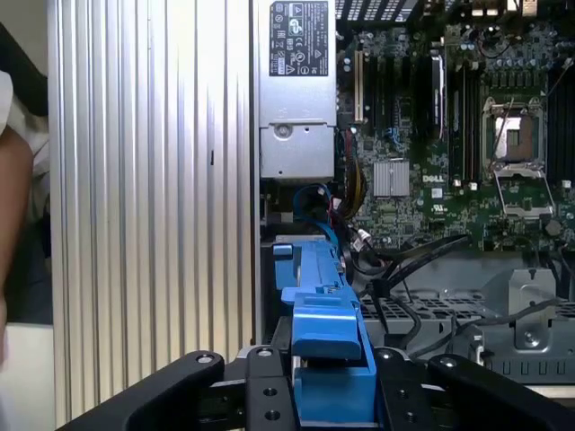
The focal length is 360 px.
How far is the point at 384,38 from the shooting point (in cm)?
43.2

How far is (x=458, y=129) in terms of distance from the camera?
418mm

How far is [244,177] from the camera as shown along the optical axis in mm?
466

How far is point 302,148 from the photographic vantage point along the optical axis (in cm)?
30.0

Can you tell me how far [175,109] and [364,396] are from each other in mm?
447

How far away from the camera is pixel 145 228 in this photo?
0.467 metres

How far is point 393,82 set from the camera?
0.435 meters

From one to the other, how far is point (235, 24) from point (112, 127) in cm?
21.1

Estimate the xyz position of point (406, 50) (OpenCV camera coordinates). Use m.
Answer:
(0.145, -0.207, 0.432)

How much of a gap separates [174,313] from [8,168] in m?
0.368

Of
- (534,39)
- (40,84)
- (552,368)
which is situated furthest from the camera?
(40,84)

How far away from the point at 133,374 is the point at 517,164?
565 millimetres

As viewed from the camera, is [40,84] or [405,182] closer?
[405,182]

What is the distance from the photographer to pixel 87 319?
47.1 centimetres

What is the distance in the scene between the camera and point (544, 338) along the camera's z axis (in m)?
0.368

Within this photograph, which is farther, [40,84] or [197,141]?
[40,84]

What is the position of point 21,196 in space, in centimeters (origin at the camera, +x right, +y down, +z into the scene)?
(-43.5, -3.8, 57.2)

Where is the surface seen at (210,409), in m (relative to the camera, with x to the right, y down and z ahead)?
(-0.022, 0.055, 0.101)

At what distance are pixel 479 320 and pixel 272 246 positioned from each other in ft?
0.693

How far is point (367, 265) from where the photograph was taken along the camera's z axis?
0.452 m

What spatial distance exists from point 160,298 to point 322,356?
1.353 ft

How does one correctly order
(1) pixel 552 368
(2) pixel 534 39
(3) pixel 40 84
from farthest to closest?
(3) pixel 40 84 → (2) pixel 534 39 → (1) pixel 552 368

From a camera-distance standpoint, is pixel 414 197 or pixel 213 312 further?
pixel 213 312
